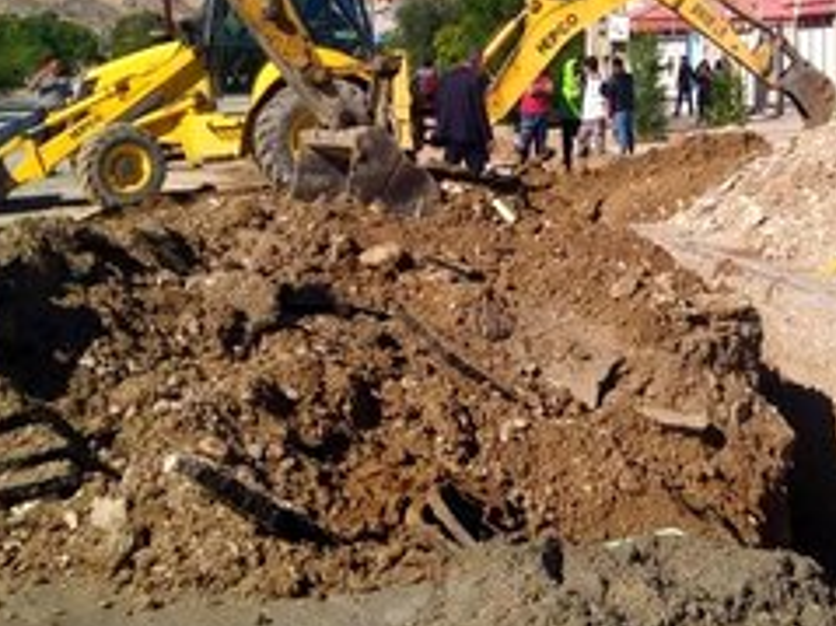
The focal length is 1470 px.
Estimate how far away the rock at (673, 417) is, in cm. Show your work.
Endpoints: (635, 410), (711, 423)
True span ≈ 34.3 cm
Span in pixels = √((711 - 635)² + (423 - 410)²) = 77 px
Distance = focal length · true span / span in pixels = 1470 · 34.3 / 77 = 654.8 cm
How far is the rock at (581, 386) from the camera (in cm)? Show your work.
Endpoints: (542, 374), (615, 374)
True span ≈ 35.0 cm
Span in pixels = 615 - 542 = 73 px
Distance = focal length · true span / span in pixels = 1470 · 35.0 / 73 = 704.8 cm
